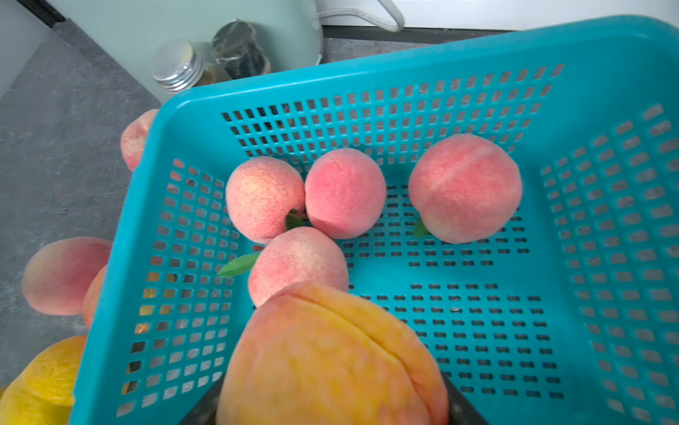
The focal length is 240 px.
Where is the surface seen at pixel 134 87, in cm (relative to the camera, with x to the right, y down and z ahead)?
(-31.4, -18.3, 37.5)

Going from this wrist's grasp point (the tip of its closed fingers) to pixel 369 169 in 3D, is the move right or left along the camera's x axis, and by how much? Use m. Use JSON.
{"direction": "right", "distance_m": 0.028}

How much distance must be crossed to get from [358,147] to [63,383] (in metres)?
0.30

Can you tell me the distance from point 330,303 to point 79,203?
16.73 inches

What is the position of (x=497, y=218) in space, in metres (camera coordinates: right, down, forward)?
(0.114, 0.005, 0.164)

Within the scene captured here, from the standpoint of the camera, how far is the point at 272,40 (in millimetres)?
237

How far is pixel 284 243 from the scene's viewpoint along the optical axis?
0.17m

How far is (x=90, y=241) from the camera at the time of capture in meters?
0.24

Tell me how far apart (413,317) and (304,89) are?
0.20 m

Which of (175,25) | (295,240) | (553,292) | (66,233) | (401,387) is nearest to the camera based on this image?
(401,387)

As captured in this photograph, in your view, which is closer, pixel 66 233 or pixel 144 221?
pixel 144 221

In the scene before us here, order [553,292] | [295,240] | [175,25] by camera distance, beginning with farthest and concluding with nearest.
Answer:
[175,25] > [553,292] > [295,240]

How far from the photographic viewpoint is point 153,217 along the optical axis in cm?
17.3

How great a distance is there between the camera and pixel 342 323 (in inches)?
2.83

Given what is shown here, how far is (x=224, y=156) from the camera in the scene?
22.9 centimetres

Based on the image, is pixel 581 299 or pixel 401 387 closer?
pixel 401 387

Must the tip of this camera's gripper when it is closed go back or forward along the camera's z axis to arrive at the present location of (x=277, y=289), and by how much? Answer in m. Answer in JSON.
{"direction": "forward", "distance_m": 0.059}

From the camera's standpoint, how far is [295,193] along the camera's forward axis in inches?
8.12

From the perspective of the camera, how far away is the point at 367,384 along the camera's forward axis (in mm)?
61

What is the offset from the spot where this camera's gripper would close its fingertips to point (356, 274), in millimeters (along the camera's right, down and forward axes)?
(22, 5, 130)

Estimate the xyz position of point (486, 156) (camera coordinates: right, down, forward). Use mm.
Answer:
(108, -36, 166)

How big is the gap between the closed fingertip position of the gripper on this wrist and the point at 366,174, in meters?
0.12

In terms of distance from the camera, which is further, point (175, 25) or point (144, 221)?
point (175, 25)

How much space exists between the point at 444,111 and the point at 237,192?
0.579 feet

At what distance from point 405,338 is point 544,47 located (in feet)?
0.61

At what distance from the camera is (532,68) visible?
15.7cm

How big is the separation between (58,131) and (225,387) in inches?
21.13
